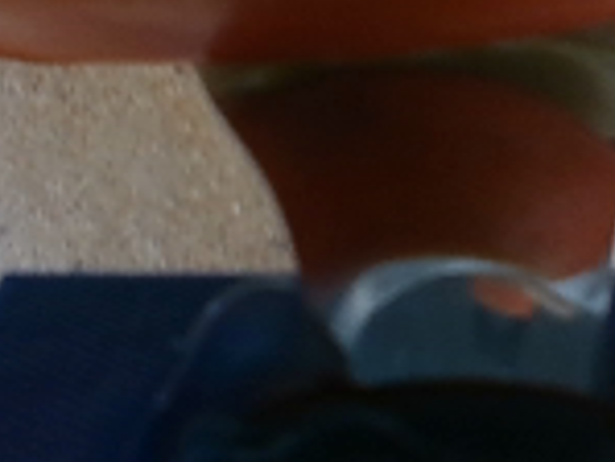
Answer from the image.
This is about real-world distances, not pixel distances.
Work out how far pixel (26, 113) is from pixel (117, 266). Answer in a sentence.
The direct distance between pixel (26, 113) and pixel (117, 266) works out to 3.9 centimetres.

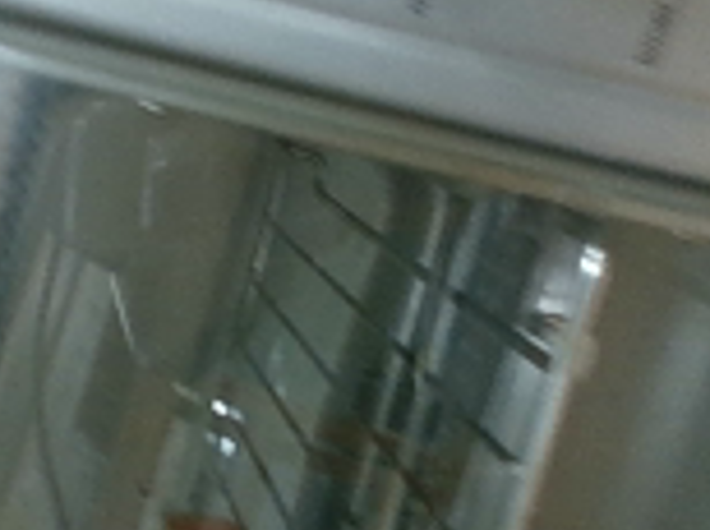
Work out how far pixel (656, 449) is from pixel (583, 338). Answer in a sentence.
The direct distance between pixel (656, 449) and pixel (583, 338) works out to 2.3 centimetres.

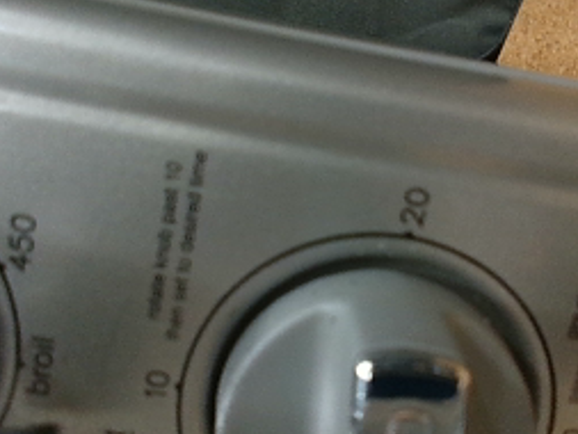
Work out how far pixel (549, 352) is from pixel (74, 51). Answer in a sentence.
The direct distance between pixel (549, 352) and pixel (74, 51) works out to 6.1 centimetres.

